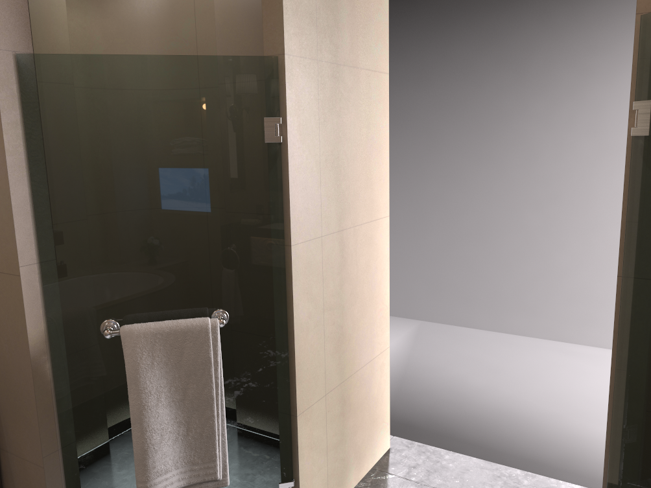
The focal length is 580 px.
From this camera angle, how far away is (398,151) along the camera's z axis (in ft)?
15.3

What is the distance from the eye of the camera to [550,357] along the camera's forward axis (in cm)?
397

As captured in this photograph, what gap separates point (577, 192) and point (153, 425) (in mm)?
3319

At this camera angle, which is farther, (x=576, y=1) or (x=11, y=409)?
(x=576, y=1)

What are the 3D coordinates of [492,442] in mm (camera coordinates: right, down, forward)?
(840, 1001, 2897)

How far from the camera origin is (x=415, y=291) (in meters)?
4.80

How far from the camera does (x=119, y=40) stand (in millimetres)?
2951

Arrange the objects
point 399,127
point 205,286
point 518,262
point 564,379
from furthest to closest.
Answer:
1. point 205,286
2. point 399,127
3. point 518,262
4. point 564,379

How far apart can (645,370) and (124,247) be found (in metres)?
4.02

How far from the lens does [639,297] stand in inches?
155

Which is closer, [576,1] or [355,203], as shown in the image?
[355,203]

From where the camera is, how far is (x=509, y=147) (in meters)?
4.21

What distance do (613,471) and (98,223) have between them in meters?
4.20

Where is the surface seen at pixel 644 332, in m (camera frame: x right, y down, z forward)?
(2.13, 0.59, 3.85)

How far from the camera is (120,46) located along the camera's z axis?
296cm

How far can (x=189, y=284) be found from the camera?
5.07 meters

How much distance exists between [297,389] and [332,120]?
999mm

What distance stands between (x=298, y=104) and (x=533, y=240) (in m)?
2.84

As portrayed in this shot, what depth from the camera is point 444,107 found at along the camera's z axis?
4411 mm

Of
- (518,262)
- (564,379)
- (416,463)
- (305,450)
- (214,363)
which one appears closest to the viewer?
(214,363)

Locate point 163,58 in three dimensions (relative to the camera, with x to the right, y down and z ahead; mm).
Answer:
(-1459, -1679, 5180)

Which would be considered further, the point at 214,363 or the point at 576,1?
the point at 576,1

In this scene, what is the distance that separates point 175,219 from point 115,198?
54 cm
